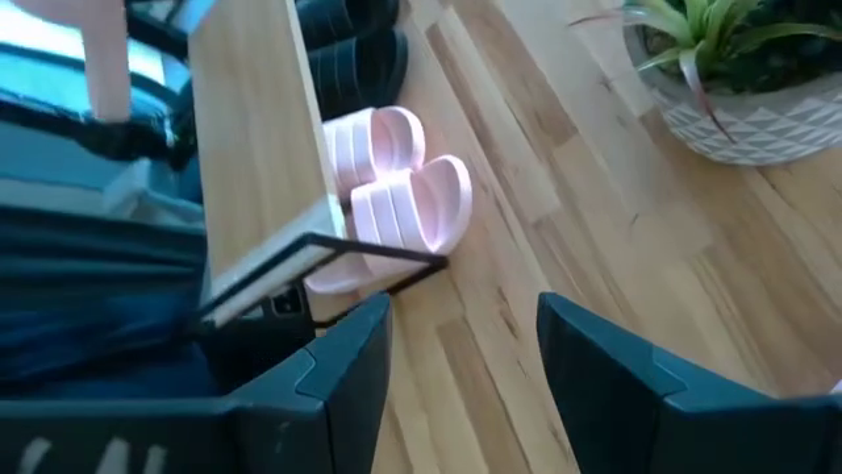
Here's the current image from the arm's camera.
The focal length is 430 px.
lateral delta fingertips to the potted plant
Reply in plain English. Answer: The left/right displacement of the potted plant relative to the tool tip is 14 cm right.
how far is the white pot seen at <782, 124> off the gripper centerline, left or right? Reply in plain English. Answer: Measured sideways from the fingers, the position of the white pot is 18 cm right.
need to line the fingers up with the pink slide seen at <411, 208>, which way, left or right? Reply in plain English. Answer: The lateral correction needed for the pink slide seen at <411, 208> is to the left.
What is the projected distance from the fingertips to the potted plant along the approach direction? Reply in plain English. Answer: Moving straight along its axis, the tool tip reaches the level of the potted plant after 12 cm.
How far in the gripper's pointing direction does the white pot lie beyond the fingertips? Reply in plain English. Answer: Measured along the approach axis, the fingertips are short of the white pot by 13 cm.
